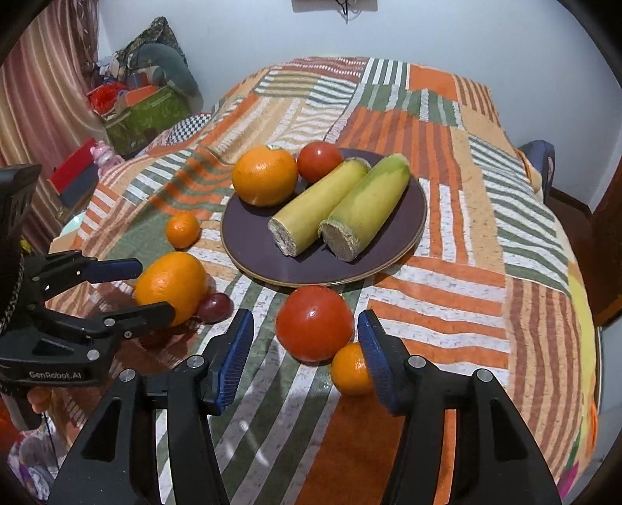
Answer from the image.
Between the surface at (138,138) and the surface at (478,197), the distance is 160.9 centimeters.
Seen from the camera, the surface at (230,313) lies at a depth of 17.0 centimeters.
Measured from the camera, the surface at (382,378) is 7.3 centimeters away.
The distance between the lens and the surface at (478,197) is 21.1 centimeters.
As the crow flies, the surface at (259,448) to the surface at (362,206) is 17.4 centimeters.
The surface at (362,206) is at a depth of 16.9 centimeters.
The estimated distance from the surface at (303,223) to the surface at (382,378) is 12.8 centimeters.
